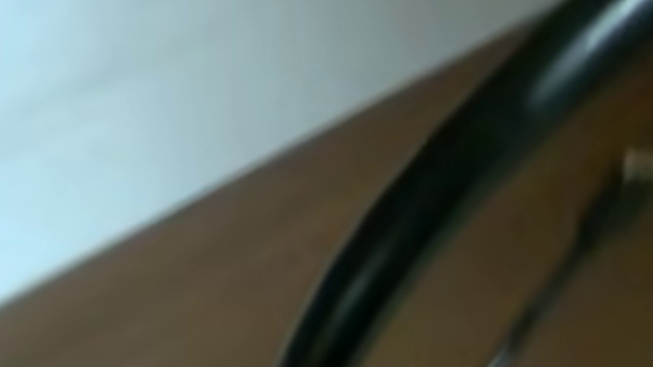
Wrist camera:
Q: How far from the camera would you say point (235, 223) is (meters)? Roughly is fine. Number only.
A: 0.59
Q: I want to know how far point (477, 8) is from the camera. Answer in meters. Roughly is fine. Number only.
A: 0.64
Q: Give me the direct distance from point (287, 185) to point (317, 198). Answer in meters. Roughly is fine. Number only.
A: 0.03
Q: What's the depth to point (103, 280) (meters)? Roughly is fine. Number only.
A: 0.59
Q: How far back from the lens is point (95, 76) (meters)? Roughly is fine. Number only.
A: 0.54
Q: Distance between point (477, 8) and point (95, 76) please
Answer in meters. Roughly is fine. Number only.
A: 0.30
